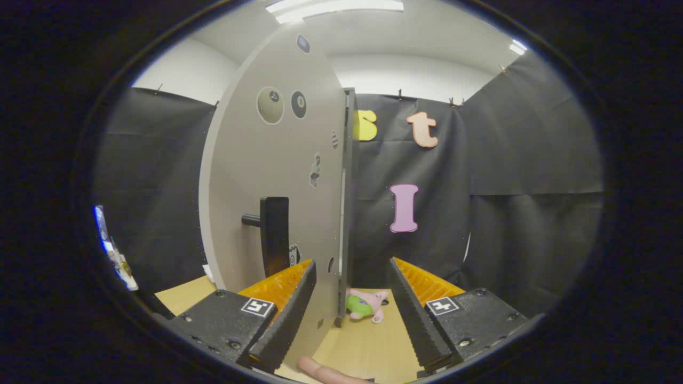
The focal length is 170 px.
I'm checking: the spot at pixel (x=421, y=255) further than 37 cm from the camera? True or false? true
If I'm looking through this camera, how far away is the spot at pixel (x=386, y=302) in centimetres? Reply in plain English. I'd say 63.7 cm.
Which is the far one, the spot at pixel (x=450, y=255) or the spot at pixel (x=365, y=300)? Reply in plain English. I'd go with the spot at pixel (x=450, y=255).
Estimate how far the spot at pixel (x=421, y=255) lies from the spot at pixel (x=365, y=300) in the physical scene. Give it in centimetres. Reply in plain English. About 49.2 cm apart.
Distance of the spot at pixel (x=452, y=97) from the lens in centimetres? Reply in plain English. Approximately 86.0 cm.
What's the straight distance from the spot at pixel (x=450, y=255) over to the spot at pixel (x=458, y=158) in centimetres? Reply in plain English. That's roughly 65.5 cm.
